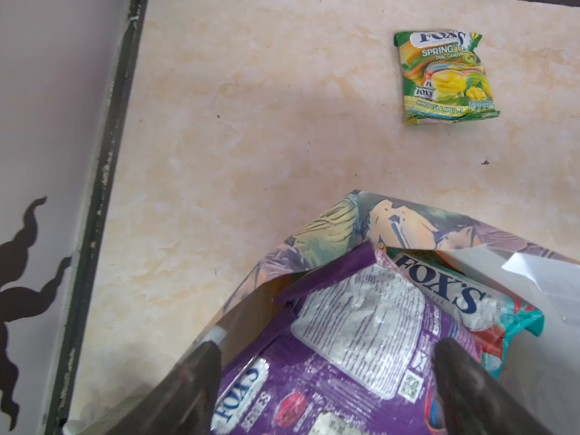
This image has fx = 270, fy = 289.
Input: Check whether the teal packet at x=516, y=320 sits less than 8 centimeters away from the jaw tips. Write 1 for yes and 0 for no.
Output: 0
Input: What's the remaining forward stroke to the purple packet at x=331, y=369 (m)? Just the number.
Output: 0.020
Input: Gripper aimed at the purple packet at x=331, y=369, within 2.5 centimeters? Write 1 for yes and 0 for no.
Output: 0
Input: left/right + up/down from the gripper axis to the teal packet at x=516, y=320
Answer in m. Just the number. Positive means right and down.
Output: (0.122, 0.047)
